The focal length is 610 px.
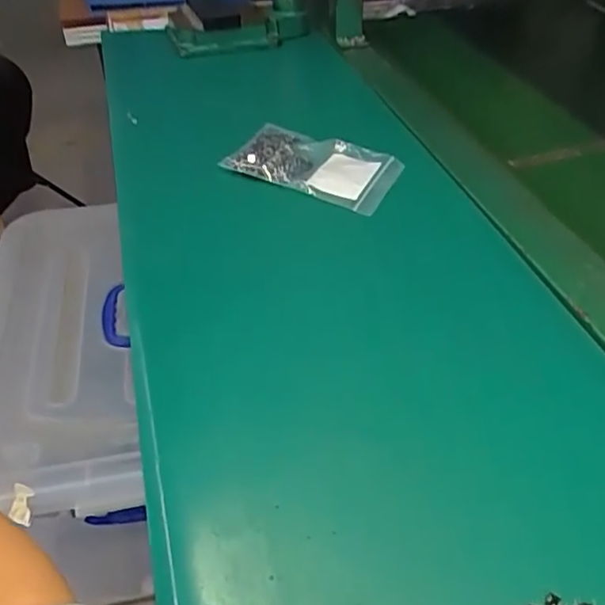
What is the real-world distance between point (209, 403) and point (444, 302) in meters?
0.37

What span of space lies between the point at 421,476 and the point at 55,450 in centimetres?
47.4

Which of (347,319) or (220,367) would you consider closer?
(347,319)

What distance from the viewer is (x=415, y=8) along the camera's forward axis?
1.09 m

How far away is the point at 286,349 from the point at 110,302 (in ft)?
1.17

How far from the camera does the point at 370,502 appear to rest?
0.87 metres

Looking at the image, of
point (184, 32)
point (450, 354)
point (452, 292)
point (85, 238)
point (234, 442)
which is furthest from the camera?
point (85, 238)

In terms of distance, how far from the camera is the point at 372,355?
2.483ft

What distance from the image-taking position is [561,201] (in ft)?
1.94

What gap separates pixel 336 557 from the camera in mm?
910

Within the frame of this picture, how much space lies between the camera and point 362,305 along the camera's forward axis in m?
0.71

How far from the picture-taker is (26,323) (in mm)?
1118

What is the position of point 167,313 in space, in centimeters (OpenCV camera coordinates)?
(-18.2, 1.4, 82.8)

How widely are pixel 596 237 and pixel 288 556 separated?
0.64 meters

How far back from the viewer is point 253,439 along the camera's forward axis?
2.891 ft

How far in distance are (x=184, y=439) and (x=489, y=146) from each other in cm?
73.5

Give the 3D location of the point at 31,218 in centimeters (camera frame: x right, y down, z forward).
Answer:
(-49.9, -15.4, 113.1)

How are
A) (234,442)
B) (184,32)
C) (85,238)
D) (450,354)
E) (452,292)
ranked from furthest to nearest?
(85,238), (234,442), (184,32), (450,354), (452,292)

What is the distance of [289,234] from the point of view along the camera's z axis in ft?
2.09

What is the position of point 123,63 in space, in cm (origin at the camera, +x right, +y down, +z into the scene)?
(-26.6, -35.6, 91.7)

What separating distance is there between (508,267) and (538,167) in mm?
114

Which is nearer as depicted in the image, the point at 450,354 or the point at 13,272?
the point at 450,354
